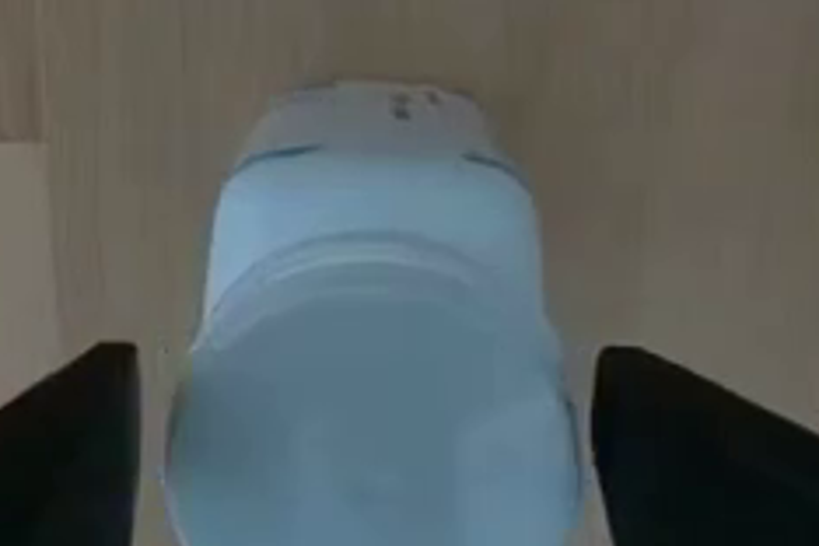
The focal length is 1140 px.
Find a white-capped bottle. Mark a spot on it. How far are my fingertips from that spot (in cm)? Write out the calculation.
Where the fingertips would meet: pixel (389, 408), depth ≈ 11.0 cm
White-capped bottle: pixel (376, 421), depth ≈ 10.0 cm
Ahead = object depth - fingertip depth = 10.0 - 11.0 = -1.0 cm
Right of the fingertips ≈ -0.2 cm
Down from the fingertips ≈ 0.0 cm
Straight-line distance = sqrt(ahead^2 + right^2 + down^2) = sqrt((-1.0)^2 + (-0.2)^2 + 0.0^2) = 1.0 cm
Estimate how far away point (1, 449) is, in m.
0.081
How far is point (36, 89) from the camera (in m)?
0.226
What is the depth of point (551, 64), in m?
0.174
